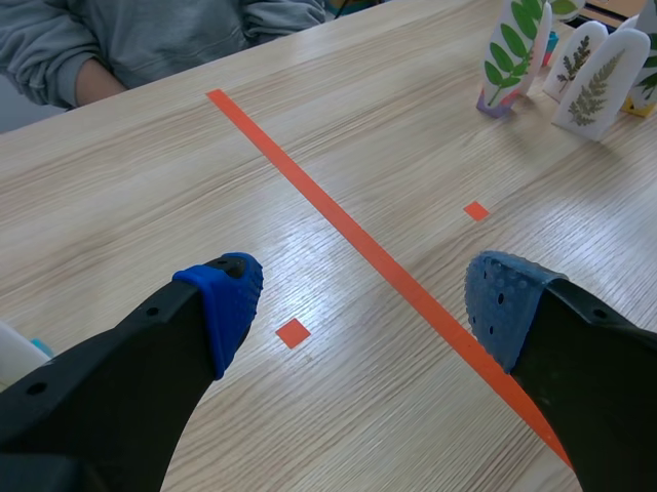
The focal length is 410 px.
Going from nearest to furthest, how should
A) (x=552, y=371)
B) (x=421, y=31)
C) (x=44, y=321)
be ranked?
(x=552, y=371)
(x=44, y=321)
(x=421, y=31)

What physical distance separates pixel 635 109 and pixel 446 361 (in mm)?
428

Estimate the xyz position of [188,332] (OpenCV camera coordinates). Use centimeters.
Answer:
(-3.4, 1.8, 9.6)

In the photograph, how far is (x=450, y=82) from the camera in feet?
1.744

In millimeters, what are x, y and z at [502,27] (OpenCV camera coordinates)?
(181, -244, 425)

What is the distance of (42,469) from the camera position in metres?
0.053

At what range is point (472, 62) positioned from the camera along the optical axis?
1.849 ft

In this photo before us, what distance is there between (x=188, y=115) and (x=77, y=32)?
1.116 feet

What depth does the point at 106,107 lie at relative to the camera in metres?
0.479

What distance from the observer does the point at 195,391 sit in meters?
0.102

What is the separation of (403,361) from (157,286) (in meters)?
0.213

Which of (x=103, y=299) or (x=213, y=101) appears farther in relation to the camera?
(x=213, y=101)

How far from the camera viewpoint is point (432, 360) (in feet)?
1.018

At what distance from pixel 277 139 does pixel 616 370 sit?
0.423 metres

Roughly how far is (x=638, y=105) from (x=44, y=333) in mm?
668

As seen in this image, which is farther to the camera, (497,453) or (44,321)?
(44,321)

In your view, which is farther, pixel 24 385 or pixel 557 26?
pixel 557 26

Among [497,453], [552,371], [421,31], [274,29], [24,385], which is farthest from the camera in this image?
[274,29]

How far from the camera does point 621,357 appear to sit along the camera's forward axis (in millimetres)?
76

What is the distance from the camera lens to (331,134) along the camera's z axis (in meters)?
0.462

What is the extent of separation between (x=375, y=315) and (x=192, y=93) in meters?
0.368

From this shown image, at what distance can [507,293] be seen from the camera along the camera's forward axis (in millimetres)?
108

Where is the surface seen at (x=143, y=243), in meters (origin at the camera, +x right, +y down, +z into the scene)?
(-0.172, -0.011, 0.366)
